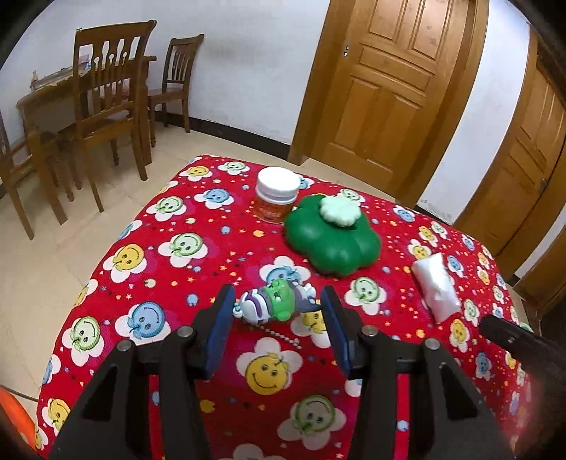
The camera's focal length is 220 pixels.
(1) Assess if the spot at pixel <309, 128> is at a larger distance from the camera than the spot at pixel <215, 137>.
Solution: No.
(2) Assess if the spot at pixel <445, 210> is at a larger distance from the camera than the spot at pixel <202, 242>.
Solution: Yes.
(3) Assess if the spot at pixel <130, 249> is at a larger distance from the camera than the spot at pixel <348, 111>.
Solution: No.
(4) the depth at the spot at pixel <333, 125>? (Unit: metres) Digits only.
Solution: 1.44
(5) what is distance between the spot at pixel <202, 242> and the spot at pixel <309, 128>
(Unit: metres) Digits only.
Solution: 1.46
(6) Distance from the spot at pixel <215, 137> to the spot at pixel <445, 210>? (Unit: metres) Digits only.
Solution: 1.90
